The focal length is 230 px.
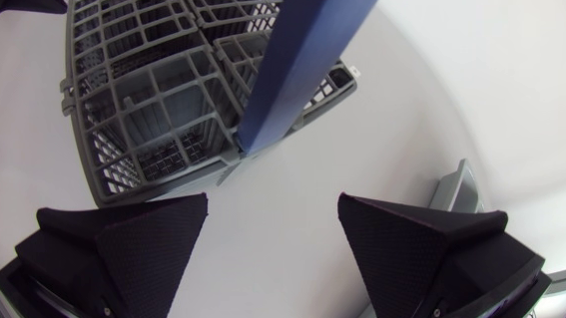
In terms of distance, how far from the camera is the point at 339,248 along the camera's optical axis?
0.230 m

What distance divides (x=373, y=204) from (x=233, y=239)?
5.91 inches

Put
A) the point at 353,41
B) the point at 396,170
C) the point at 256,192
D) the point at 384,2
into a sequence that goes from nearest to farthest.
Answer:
the point at 256,192 < the point at 396,170 < the point at 353,41 < the point at 384,2

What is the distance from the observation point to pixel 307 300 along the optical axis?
202 millimetres

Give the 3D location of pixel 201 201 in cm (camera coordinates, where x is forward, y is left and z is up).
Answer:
(9.7, 3.7, -2.0)

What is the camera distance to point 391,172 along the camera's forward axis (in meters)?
0.287

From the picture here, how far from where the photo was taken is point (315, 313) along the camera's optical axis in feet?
0.661

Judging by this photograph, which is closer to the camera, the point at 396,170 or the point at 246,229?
the point at 246,229

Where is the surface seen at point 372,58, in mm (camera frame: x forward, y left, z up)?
(341, -157, 170)

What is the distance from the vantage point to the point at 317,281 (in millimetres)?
212

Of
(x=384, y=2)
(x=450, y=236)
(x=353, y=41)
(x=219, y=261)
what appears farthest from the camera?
(x=384, y=2)

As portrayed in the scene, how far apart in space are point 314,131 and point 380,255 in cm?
19.5

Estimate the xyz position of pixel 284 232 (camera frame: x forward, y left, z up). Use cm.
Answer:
(21.3, -0.2, -7.2)

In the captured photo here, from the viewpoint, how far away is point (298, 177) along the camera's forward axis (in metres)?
0.233

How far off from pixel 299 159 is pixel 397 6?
1.549ft

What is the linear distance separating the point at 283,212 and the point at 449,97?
524 millimetres

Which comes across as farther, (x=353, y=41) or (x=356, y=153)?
(x=353, y=41)

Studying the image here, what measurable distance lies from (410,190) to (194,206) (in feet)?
1.003

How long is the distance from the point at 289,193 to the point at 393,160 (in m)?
0.167

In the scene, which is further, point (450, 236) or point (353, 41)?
point (353, 41)

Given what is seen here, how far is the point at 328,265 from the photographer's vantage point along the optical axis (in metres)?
0.221

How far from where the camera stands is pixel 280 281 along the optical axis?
198 millimetres

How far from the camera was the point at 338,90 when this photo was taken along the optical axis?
0.120m
